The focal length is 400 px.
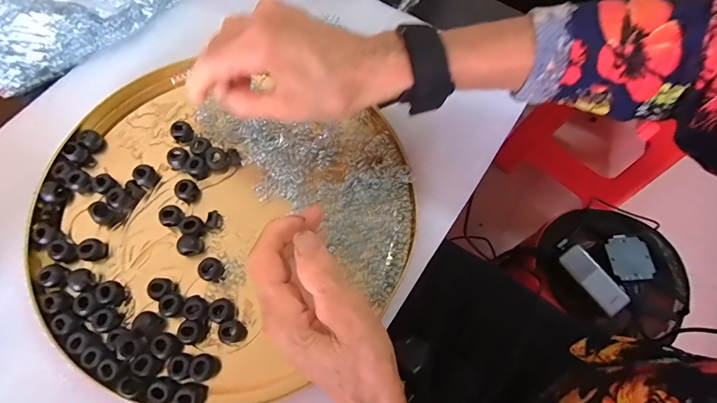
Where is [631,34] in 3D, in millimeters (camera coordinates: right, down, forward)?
(164, -100, 238)

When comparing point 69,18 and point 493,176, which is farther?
point 493,176

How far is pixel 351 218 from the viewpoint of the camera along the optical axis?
318 mm

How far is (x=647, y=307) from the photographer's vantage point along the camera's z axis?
0.651m

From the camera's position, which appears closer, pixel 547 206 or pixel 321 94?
pixel 321 94

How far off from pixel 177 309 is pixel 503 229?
0.917 m

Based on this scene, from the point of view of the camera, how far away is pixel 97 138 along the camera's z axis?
1.103ft

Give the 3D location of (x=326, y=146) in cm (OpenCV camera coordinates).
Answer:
(-2.8, -4.8, 34.5)

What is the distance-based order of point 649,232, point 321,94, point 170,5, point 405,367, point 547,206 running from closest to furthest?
point 321,94
point 405,367
point 170,5
point 649,232
point 547,206

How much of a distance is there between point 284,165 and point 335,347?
0.170 metres

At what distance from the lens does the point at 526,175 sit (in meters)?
1.017

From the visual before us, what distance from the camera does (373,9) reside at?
16.12 inches

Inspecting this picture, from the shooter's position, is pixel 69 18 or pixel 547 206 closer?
pixel 69 18

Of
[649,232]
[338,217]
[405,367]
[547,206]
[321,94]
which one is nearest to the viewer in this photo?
[321,94]

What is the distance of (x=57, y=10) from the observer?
338 millimetres

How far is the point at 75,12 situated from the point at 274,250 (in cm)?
29.0

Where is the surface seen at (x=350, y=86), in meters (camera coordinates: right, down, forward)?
(-0.005, -0.073, 0.253)

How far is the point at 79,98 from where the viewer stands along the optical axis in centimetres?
37.7

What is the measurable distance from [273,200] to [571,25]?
0.243m

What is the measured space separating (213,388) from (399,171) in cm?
21.6

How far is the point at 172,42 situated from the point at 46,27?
104 millimetres

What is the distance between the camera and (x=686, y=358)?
327 mm

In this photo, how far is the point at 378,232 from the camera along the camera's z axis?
0.317 meters
